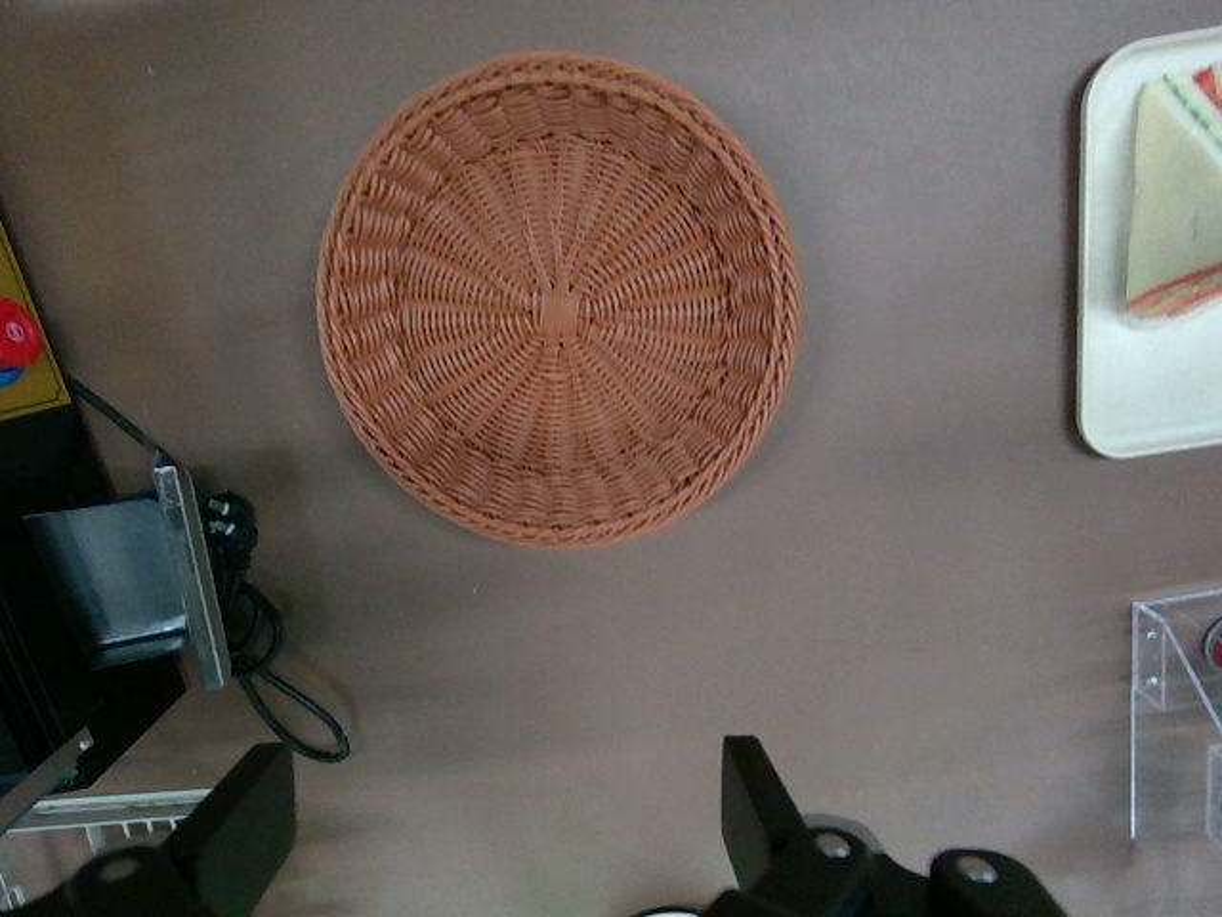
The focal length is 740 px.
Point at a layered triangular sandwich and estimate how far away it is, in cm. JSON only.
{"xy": [1177, 190], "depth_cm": 47.8}
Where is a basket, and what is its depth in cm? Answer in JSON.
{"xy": [558, 276], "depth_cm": 48.3}
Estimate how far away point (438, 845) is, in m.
0.616
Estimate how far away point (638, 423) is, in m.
0.508
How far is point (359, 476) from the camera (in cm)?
53.0
